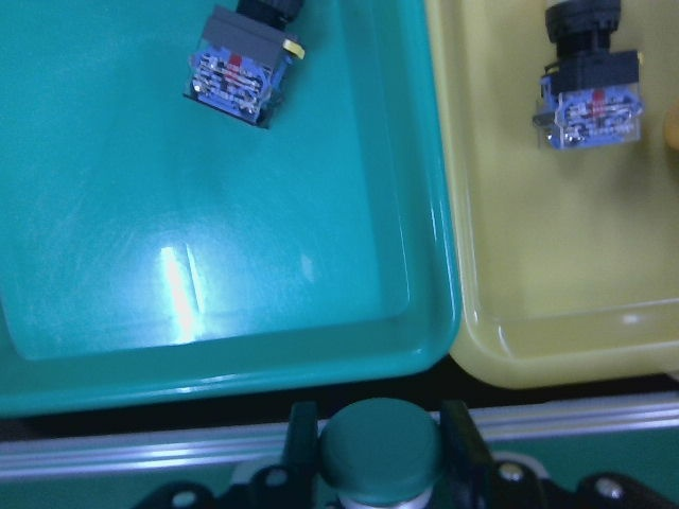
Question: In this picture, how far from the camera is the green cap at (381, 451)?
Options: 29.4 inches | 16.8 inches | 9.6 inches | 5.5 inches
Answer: 5.5 inches

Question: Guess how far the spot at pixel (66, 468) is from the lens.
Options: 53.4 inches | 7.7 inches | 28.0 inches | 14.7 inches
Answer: 7.7 inches

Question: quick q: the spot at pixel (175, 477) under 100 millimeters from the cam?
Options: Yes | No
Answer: No

